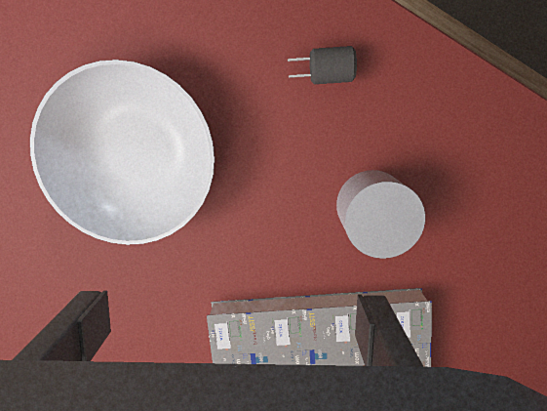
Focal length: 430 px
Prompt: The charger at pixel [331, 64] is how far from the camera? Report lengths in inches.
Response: 13.2 inches

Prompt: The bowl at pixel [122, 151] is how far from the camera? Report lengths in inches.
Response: 14.9 inches

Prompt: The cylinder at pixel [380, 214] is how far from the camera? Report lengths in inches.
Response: 13.3 inches

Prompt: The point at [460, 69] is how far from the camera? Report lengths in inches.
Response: 14.2 inches

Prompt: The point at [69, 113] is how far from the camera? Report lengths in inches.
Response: 14.0 inches

